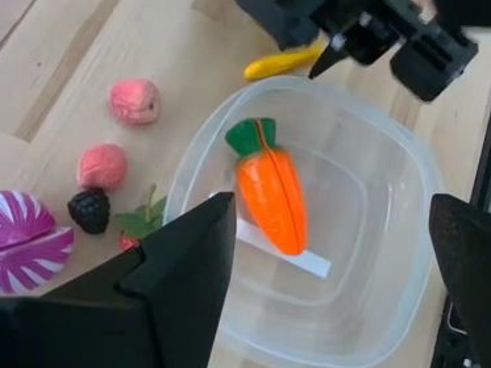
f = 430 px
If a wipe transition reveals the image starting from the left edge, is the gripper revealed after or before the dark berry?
after
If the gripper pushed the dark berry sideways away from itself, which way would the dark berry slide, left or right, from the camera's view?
left
